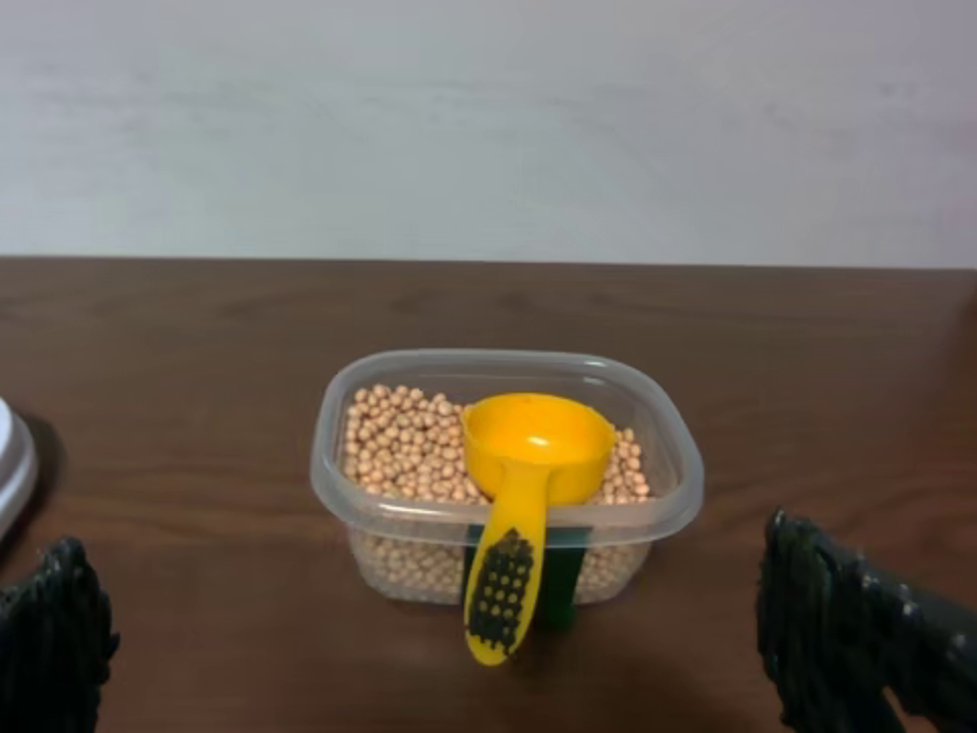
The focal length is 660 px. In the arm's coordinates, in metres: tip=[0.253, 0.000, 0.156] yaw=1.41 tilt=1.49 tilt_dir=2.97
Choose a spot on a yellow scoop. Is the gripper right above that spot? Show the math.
Yellow scoop: at (538, 438)
Spot straight below the gripper: below the image
Offset right in the image ≈ 0.060 m
Offset up in the image ≈ 0.182 m
Image right, in the arm's axes = (cos(yaw), sin(yaw)) = (cos(1.41), sin(1.41)) = (0.160, 0.987)
Image up, in the arm's axes = (-sin(yaw), cos(yaw)) = (-0.987, 0.160)
Move = offset right * image right + offset up * image up = 0.060 * (0.160, 0.987) + 0.182 * (-0.987, 0.160) = (-0.170, 0.088) m
Goal = tip + move = (0.253, 0.000) + (-0.170, 0.088) = (0.083, 0.088) m
Length of the move = sqrt((-0.170)^2 + 0.088^2) = 0.191 m
Lined up (within 0.02 m)? 0.191 >= 0.02, so no
